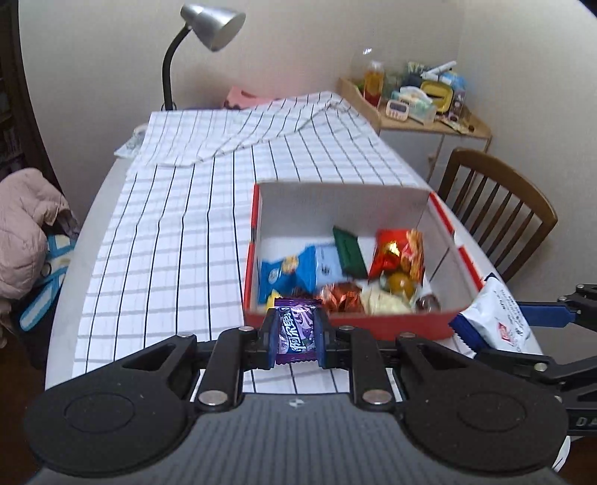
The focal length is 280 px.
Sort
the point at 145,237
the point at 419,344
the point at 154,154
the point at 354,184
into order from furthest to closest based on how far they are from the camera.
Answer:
the point at 154,154
the point at 145,237
the point at 354,184
the point at 419,344

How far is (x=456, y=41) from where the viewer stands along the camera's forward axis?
2.851 ft

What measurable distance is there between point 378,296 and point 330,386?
12.8 centimetres

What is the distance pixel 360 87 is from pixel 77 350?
1.093 m

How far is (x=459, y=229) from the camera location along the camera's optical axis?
1.682ft

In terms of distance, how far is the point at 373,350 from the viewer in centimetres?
8.4

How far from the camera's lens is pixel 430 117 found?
2.793 ft

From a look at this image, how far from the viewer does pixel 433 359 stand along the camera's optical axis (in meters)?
0.078

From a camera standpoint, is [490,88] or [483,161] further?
[490,88]

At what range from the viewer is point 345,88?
91.5 centimetres

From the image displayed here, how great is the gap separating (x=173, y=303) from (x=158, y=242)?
0.135 metres

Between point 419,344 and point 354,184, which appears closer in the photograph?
point 419,344

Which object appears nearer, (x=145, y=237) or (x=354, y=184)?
(x=354, y=184)

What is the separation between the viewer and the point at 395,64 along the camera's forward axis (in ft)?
3.065

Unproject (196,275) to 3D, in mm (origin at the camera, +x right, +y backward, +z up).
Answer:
(-150, -407, -41)

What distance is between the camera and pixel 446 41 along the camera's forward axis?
867 millimetres

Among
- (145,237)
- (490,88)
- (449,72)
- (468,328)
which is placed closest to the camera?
(468,328)

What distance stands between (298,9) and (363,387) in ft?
3.612

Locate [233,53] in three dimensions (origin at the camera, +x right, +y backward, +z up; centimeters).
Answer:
(-22.1, -80.4, 69.4)

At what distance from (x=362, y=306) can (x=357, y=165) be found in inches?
16.80

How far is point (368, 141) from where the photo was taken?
2.452ft

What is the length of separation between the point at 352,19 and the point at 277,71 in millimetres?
364

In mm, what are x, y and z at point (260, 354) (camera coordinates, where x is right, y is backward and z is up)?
(-12, -92, -37)
